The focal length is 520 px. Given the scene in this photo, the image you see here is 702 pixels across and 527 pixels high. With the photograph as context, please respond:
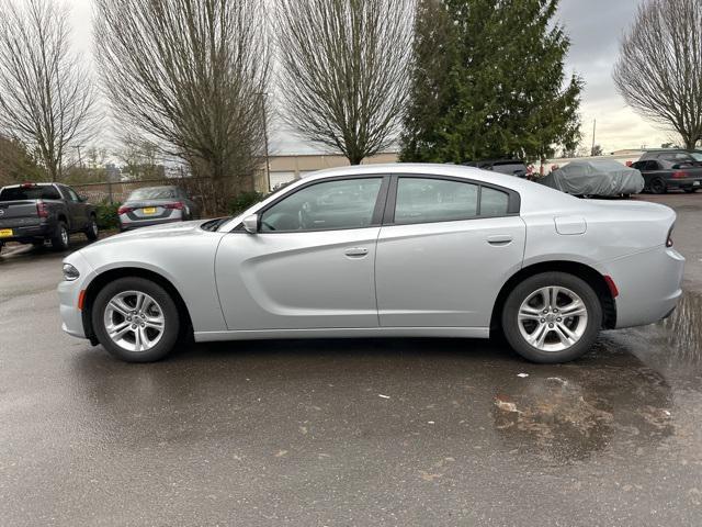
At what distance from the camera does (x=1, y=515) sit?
2416 millimetres

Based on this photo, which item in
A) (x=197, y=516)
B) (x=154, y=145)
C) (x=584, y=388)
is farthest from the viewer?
(x=154, y=145)

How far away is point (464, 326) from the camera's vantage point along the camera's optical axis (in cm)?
400

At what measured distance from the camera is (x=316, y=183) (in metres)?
4.21

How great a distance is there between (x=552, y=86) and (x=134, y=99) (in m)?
16.8

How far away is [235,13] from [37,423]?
46.4 ft

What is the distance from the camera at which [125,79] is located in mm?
14789

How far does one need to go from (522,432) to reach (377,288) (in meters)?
1.46

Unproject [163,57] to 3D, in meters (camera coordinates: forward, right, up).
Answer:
(14.59, -5.24, 5.76)

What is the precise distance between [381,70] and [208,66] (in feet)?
18.6

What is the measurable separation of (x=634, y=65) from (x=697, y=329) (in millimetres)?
26758

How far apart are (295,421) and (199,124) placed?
45.7 ft

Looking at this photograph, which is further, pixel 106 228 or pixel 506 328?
pixel 106 228

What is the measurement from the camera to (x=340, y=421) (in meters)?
3.24

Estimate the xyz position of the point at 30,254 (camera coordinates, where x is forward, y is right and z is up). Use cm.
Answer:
(1302, -802, 23)

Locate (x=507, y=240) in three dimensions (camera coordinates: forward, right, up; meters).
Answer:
(3.86, 1.16, 0.17)

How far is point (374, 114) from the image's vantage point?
18062 mm

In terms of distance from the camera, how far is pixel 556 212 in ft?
12.9

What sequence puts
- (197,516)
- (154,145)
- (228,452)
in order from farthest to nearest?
(154,145) → (228,452) → (197,516)

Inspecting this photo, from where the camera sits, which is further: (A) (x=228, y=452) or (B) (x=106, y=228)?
(B) (x=106, y=228)

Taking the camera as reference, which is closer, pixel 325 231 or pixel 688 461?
pixel 688 461

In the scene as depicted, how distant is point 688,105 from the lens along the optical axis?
26.0 meters

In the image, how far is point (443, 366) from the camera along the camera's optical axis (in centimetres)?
408
